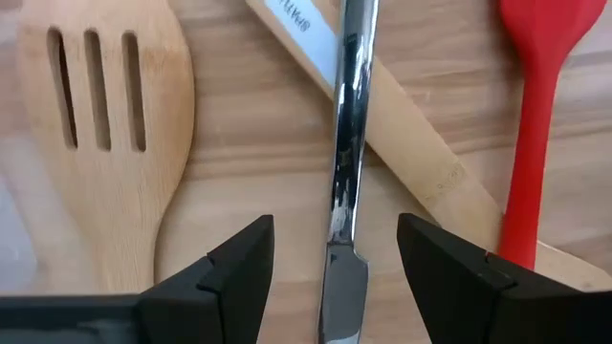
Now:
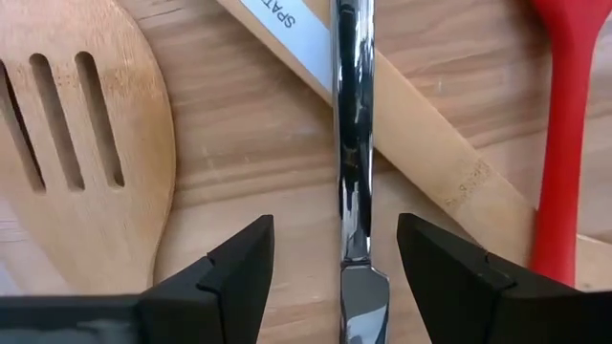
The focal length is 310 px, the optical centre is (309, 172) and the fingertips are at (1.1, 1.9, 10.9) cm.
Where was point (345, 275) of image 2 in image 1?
[329, 257]
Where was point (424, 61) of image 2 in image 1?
[417, 73]
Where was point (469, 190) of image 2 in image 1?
[446, 189]
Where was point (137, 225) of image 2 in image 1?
[150, 188]
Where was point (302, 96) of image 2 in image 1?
[309, 90]
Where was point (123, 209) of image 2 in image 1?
[141, 171]
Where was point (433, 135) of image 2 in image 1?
[419, 138]
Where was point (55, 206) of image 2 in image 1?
[83, 162]
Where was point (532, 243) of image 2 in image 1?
[499, 243]
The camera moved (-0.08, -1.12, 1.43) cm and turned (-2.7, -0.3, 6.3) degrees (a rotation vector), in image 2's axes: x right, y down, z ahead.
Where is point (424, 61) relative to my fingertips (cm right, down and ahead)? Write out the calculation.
Match in image 1: (417, 73)
Lens distortion: small
With the camera's turn undone = (417, 73) rotated by (2.7, 0.3, -6.3) degrees = (408, 45)
Shift in x = 408 - 424 = -16 px
Pixels from centre = 408 - 309 = 99 px
Depth = (focal length × move right - pixels from centre × move ahead) / shift = (310 × (-0.08) - 99 × 1.43) / (-16) = (-24.8 - 141.57) / (-16) = -166.37 / (-16) = 10.4 cm
Right of the camera = (x - centre x) × depth / focal length = (424 - 309) × 10.4 / 310 = 3.9 cm
Down from the camera = (y - centre y) × depth / focal length = (61 - 172) × 10.4 / 310 = -3.7 cm
From the fingertips = (right, down, depth) - fingertips = (3.9, -3.7, 10.4) - (1.1, 1.9, 10.9) = (2.8, -5.6, -0.5) cm
Between the fingers? no
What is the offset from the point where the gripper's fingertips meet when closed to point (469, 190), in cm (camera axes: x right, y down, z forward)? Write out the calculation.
Match in image 1: (446, 189)
Lens distortion: small
With the camera's turn undone = (446, 189) rotated by (2.7, 0.3, -6.3) degrees = (448, 159)
Shift in y = 159 - 190 = -31 px
Pixels from centre = 159 - 172 = -13 px
Depth = (focal length × move down - pixels from centre × move ahead) / shift = (310 × (-1.12) - (-13) × 1.43) / (-31) = (-347.2 - (-18.59)) / (-31) = -328.61 / (-31) = 10.6 cm
Right of the camera = (x - centre x) × depth / focal length = (469 - 309) × 10.6 / 310 = 5.5 cm
Down from the camera = (y - centre y) × depth / focal length = (190 - 172) × 10.6 / 310 = 0.6 cm
From the fingertips = (right, down, depth) - fingertips = (5.5, 0.6, 10.6) - (1.1, 1.9, 10.9) = (4.4, -1.3, -0.3) cm
Between the fingers? maybe
